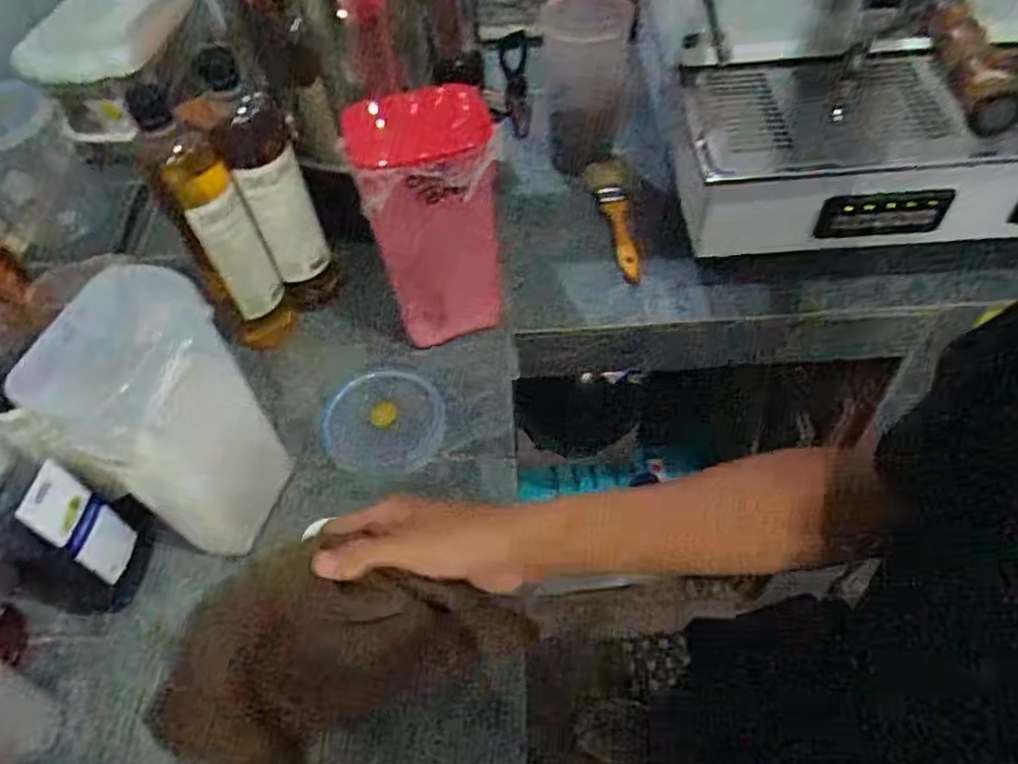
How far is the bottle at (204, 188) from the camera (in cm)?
64.8
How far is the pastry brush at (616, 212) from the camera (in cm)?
82.2
